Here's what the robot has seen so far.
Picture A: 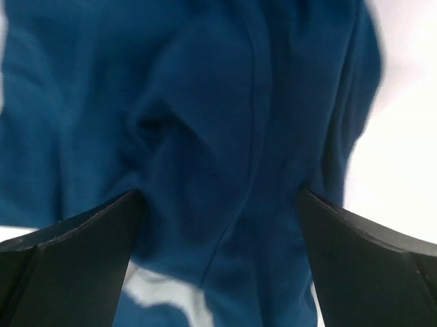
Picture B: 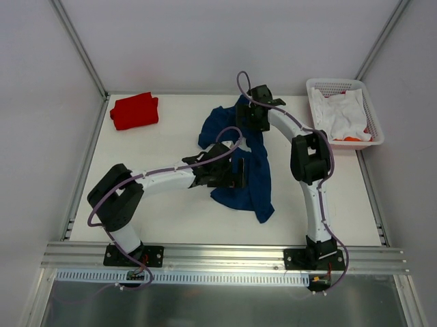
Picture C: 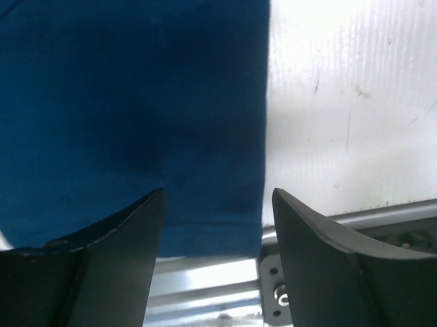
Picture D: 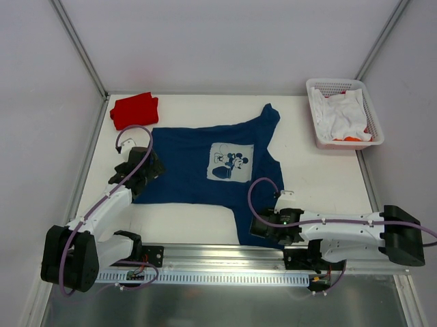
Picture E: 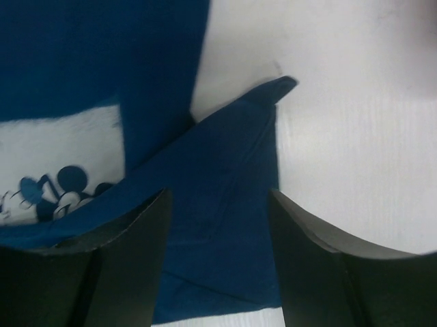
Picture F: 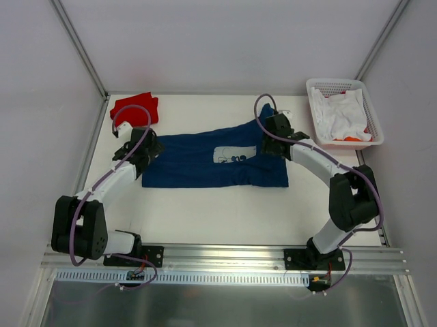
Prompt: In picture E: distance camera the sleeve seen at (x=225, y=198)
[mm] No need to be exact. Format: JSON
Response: {"value_mm": 222}

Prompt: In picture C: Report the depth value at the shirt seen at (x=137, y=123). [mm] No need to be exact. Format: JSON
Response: {"value_mm": 152}

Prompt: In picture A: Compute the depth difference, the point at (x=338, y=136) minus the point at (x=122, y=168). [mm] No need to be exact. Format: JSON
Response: {"value_mm": -24}

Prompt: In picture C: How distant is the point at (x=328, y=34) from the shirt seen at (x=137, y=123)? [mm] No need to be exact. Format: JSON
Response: {"value_mm": 117}

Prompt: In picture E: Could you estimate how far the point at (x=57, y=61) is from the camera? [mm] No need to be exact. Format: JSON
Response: {"value_mm": 205}

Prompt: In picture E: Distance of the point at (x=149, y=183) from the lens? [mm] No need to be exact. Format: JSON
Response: {"value_mm": 218}

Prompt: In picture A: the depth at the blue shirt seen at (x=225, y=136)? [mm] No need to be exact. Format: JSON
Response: {"value_mm": 137}

